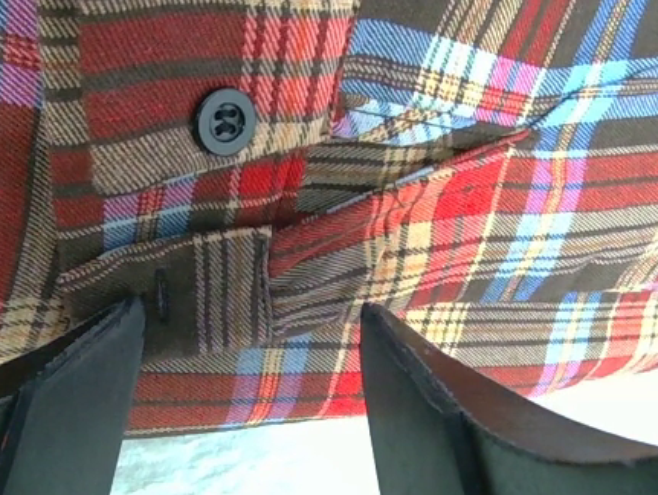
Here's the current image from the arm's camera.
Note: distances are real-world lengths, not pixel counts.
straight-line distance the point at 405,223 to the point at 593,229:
71 millimeters
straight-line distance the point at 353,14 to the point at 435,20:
21 millimeters
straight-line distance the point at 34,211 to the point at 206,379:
69 millimeters
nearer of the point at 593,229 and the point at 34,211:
The point at 34,211
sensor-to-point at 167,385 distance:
159 millimeters
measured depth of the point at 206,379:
164 millimeters
